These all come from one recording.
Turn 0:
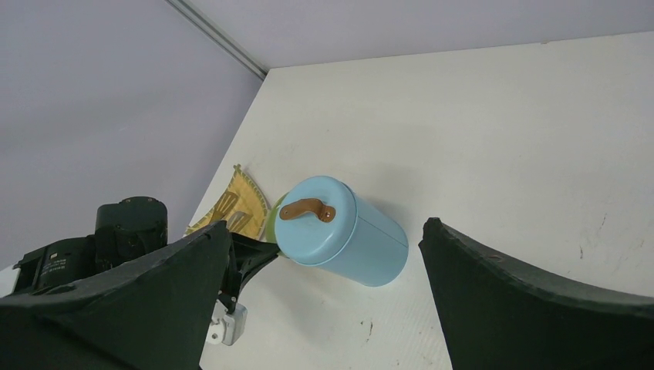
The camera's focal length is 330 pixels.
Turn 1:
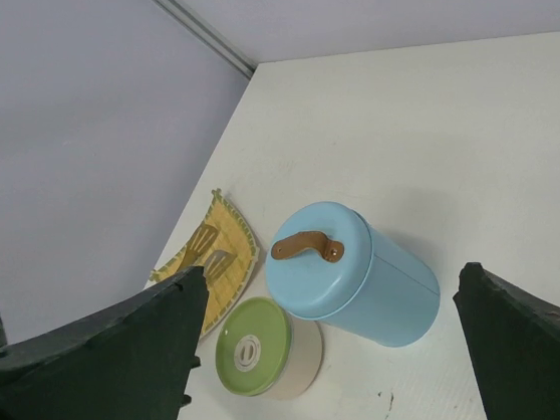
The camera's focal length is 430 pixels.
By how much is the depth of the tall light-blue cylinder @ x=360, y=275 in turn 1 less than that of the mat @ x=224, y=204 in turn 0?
422 millimeters
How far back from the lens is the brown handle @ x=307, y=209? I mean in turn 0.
368 millimeters
